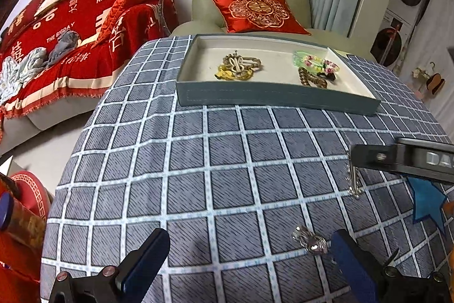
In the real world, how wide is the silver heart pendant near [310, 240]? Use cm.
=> ~1.5 centimetres
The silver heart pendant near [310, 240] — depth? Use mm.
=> ~144 millimetres
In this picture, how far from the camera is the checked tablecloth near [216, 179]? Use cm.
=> ~16.9 centimetres
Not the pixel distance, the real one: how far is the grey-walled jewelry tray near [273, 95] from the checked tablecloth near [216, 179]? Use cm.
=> ~12.7 centimetres
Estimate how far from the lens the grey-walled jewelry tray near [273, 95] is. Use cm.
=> ~22.1 centimetres
